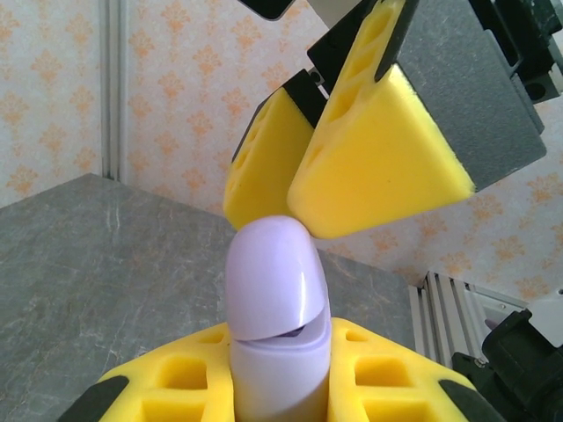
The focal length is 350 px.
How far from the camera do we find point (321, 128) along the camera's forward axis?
0.288 feet

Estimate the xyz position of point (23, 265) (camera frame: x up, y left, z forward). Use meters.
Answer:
(-0.075, 0.351, 0.474)

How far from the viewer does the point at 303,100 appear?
0.148 metres

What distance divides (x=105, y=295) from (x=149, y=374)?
1.490 ft

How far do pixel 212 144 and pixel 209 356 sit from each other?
0.683 m

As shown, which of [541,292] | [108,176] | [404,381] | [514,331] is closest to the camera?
[404,381]

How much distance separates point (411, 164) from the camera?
2.98 inches

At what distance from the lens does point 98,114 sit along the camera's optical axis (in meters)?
0.725

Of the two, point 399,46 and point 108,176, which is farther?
point 108,176

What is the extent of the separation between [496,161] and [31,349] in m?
0.459

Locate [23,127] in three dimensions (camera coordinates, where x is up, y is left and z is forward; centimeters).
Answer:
(14.1, 42.8, 57.8)

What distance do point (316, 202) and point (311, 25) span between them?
59.1 centimetres

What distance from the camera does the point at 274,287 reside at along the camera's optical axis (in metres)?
0.063

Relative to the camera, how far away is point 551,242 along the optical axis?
0.608m

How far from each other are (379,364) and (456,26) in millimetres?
76

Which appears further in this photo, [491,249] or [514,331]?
[491,249]

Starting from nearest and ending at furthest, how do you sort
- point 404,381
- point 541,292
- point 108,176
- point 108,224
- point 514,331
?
1. point 404,381
2. point 514,331
3. point 108,224
4. point 541,292
5. point 108,176

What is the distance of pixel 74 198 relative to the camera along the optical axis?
0.655 m

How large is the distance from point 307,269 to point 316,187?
0.072 feet

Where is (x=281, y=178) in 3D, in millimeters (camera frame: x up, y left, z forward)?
(13, -2, 139)

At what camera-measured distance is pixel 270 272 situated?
2.52 inches

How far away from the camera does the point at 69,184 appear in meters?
0.697
